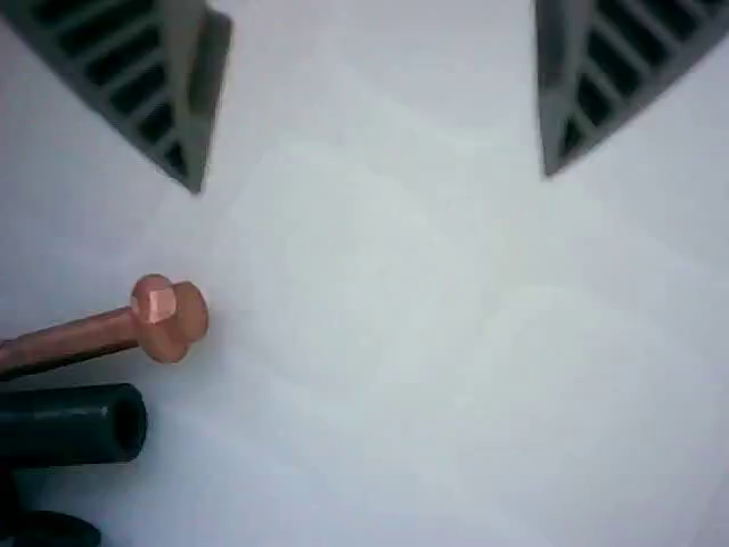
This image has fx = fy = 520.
distance from pixel (329, 486) to pixel (655, 516)?
1: 0.185 metres
2: 0.717 metres
3: 1.413 metres
4: 0.364 metres
1
distance from pixel (54, 494) to pixel (594, 417)?
1: 0.088 metres
2: 0.266 metres
3: 0.153 metres
2
distance from pixel (276, 360) to pixel (150, 506)?
1: 0.041 metres
2: 0.088 metres
2
what is distance of pixel (329, 486) to the camera
1: 0.383 metres
2: 0.867 metres
3: 0.576 metres
4: 0.255 metres
4
I'm trying to figure out how much farther back pixel (594, 417) is than pixel (54, 494). Any idea?
1: 0.004 metres
2: 0.042 metres
3: 0.009 metres
4: 0.020 metres
2
From the camera's viewpoint, is pixel (655, 516) closer in than pixel (220, 508)?
1: No
2: Yes
1
Tell me the distance from the viewpoint to pixel (276, 360).
1: 0.947 metres
2: 0.481 metres
3: 0.245 metres
3
